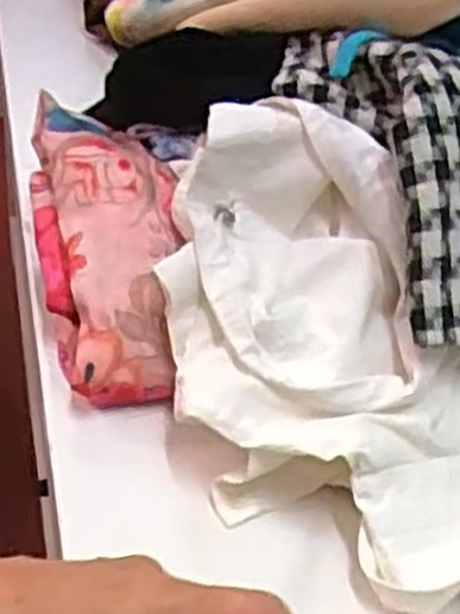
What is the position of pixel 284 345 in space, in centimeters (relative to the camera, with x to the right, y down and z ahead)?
(2.7, 1.9, 45.5)

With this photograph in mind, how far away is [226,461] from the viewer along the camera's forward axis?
45.5 cm

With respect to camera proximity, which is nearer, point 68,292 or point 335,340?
point 335,340

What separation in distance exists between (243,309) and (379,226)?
8.4 cm

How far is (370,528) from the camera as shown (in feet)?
1.38

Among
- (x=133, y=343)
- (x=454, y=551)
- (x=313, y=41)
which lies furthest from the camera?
(x=313, y=41)

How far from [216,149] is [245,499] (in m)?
0.17

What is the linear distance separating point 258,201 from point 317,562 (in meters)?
0.18

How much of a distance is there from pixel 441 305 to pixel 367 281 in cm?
4.3

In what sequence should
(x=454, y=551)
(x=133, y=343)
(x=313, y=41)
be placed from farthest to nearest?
(x=313, y=41), (x=133, y=343), (x=454, y=551)

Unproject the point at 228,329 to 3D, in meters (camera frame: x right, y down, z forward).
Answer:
(0.000, 0.010, 0.445)

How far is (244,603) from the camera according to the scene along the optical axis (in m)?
0.34

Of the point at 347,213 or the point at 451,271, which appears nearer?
the point at 451,271

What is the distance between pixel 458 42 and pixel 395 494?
26.1 centimetres

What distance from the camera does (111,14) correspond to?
607mm

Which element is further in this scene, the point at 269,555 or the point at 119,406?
the point at 119,406

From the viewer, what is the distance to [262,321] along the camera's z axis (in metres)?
0.45

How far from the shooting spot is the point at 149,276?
483 mm

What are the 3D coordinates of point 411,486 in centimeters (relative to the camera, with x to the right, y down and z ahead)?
(8.3, 8.2, 42.8)

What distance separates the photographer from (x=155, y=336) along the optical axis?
47.5cm

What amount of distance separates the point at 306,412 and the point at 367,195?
11.6 centimetres

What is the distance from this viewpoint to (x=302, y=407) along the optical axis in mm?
437

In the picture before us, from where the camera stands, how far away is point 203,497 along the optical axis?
0.45 meters
